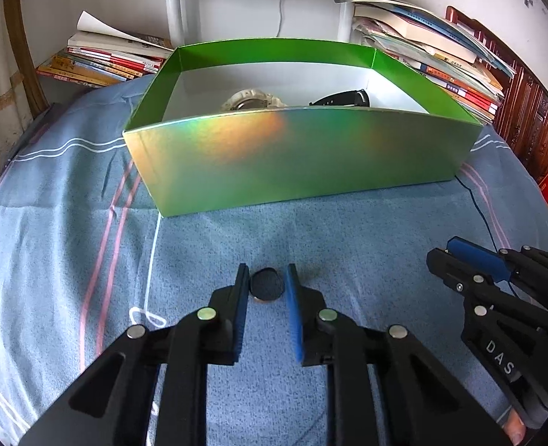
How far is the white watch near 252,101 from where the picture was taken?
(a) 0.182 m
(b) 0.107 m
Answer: a
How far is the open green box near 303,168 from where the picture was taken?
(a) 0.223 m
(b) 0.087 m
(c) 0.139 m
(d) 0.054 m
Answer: c
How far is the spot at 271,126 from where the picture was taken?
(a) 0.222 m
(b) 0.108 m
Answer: b
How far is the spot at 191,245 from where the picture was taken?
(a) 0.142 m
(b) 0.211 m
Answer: a
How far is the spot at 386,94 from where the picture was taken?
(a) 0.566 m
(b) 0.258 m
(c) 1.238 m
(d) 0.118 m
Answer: b
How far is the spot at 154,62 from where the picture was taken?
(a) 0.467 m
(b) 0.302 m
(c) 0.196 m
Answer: b
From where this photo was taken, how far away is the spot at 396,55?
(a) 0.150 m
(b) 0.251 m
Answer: b
